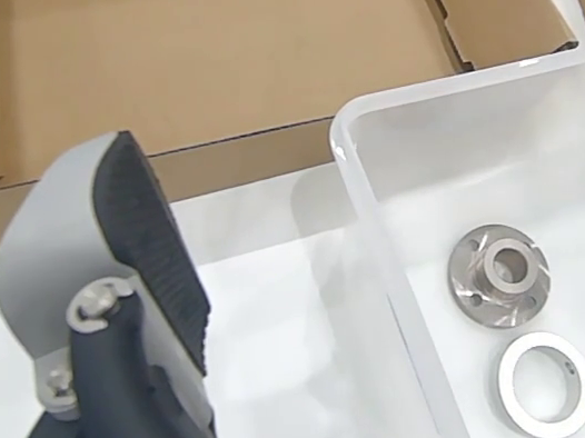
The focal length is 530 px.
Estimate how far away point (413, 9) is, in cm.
38.6
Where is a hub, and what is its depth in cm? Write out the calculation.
Position in the image: (496, 272)
Edges: (460, 239), (536, 315)
Apparent size = sqrt((536 - 460)^2 + (315 - 239)^2) = 107 px
True size ≈ 5.7 cm
Depth = focal length * true size / apparent size = 530 * 5.7 / 107 = 28.2 cm
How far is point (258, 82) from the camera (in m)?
0.341
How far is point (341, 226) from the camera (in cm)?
30.6
